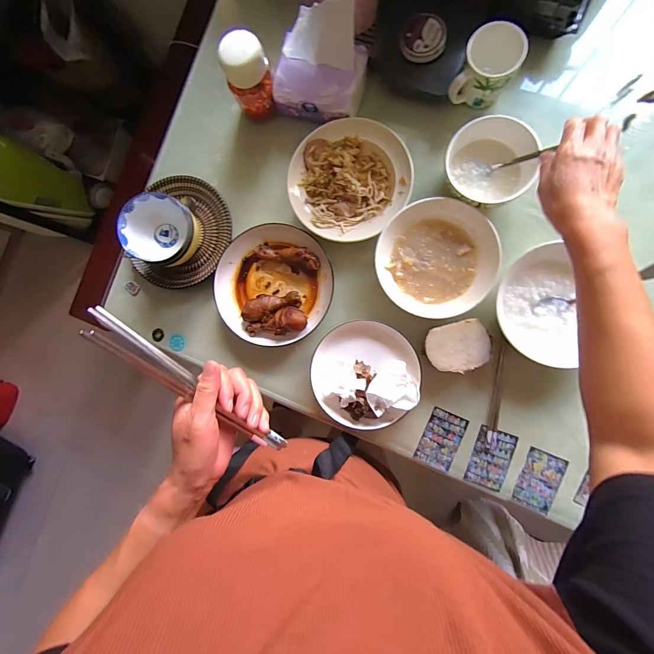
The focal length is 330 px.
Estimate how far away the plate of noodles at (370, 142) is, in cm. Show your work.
Endpoints: (287, 180), (413, 180)
Actual span ~ 20.7 cm
Span in the image = 413 - 287 = 126 px
Depth = focal length * actual span / span in the image = 330 * 20.7 / 126 = 54.2 cm
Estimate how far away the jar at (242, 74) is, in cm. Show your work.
Endpoints: (232, 29), (263, 118)
Actual span ~ 15.5 cm
Span in the image = sqrt((263 - 232)**2 + (118 - 29)**2) = 94 px
Depth = focal length * actual span / span in the image = 330 * 15.5 / 94 = 54.4 cm
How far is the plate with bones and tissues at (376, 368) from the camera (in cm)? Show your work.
Endpoints: (310, 375), (421, 375)
Actual span ~ 17.8 cm
Span in the image = 421 - 310 = 111 px
Depth = focal length * actual span / span in the image = 330 * 17.8 / 111 = 52.9 cm
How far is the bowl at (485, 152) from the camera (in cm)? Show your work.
Endpoints: (444, 161), (538, 161)
Actual span ~ 14.9 cm
Span in the image = 538 - 444 = 94 px
Depth = focal length * actual span / span in the image = 330 * 14.9 / 94 = 52.3 cm
